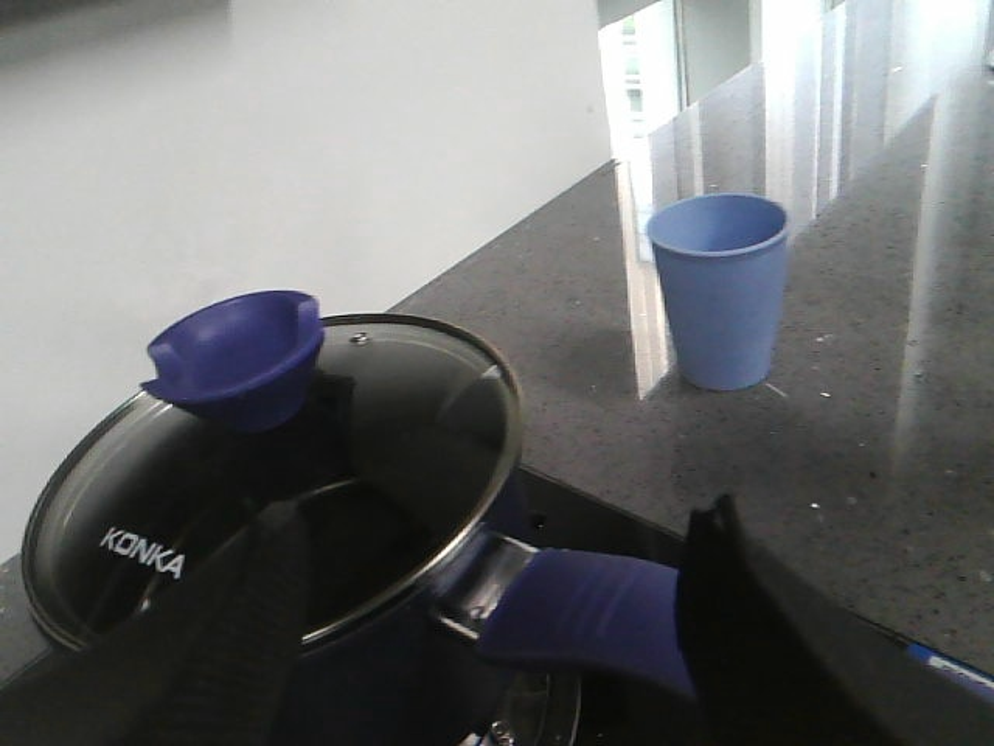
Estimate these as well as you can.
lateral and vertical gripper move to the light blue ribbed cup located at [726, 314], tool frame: Right: 138 millimeters / down: 70 millimeters
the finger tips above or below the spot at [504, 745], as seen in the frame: Above
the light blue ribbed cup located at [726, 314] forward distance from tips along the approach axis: 326 millimeters
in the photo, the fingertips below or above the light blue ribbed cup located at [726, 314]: Below
